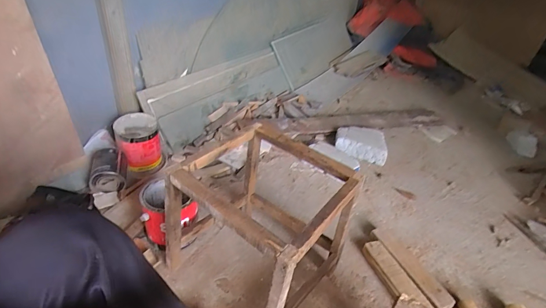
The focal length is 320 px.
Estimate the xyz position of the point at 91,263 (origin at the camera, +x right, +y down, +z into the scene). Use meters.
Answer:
(-0.186, 0.112, 0.319)

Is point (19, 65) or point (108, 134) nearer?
point (19, 65)

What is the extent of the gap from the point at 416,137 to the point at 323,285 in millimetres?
972

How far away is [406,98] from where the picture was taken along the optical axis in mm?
1890

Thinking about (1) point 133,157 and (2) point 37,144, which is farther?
(1) point 133,157

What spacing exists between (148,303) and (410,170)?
1.185 metres

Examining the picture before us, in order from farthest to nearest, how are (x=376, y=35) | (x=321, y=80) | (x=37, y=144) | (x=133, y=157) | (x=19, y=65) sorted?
(x=376, y=35)
(x=321, y=80)
(x=133, y=157)
(x=37, y=144)
(x=19, y=65)

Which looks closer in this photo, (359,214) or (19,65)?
(19,65)

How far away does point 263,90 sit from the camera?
1684mm

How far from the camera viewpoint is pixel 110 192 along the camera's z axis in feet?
3.357

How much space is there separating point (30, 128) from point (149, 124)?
0.348m

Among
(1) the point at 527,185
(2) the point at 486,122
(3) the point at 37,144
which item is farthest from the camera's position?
(2) the point at 486,122

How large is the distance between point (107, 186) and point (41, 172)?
0.194 metres

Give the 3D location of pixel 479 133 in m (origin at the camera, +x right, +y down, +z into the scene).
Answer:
(1.010, -0.099, 1.644)

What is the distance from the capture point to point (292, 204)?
1.121 m

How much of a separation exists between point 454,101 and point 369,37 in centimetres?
87.6

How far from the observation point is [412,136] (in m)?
1.558

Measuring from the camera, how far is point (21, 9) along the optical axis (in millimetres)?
776

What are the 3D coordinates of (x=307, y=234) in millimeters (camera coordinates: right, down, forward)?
(58, 138, 552)

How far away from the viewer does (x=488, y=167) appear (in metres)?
1.408

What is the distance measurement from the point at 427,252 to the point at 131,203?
0.933 m

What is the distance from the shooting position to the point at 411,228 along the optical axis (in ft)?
3.495

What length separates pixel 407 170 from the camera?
1.321 m
